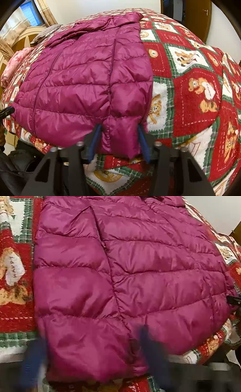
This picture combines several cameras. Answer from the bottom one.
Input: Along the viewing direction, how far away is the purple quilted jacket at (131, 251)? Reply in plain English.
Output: Estimated at 174mm.
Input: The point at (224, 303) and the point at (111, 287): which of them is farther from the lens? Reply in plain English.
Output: It would be the point at (224, 303).
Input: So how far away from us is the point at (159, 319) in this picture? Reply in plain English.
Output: 150mm or so.
